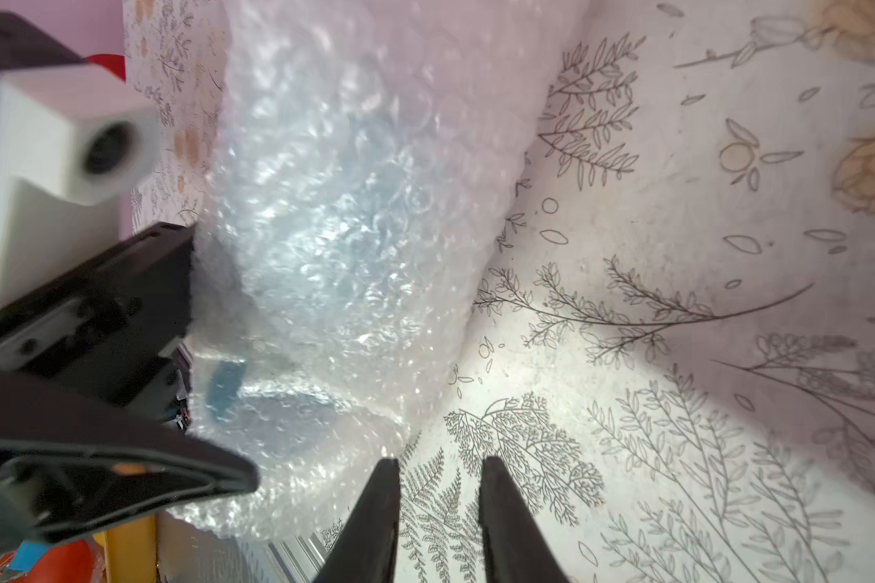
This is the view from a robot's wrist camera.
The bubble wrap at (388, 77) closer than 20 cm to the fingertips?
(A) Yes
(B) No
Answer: (A)
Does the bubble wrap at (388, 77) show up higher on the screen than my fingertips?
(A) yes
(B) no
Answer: (A)
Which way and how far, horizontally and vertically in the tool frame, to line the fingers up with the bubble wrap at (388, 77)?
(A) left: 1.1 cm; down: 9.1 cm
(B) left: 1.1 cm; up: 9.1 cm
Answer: (B)
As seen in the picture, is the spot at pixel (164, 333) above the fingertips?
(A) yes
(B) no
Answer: (A)
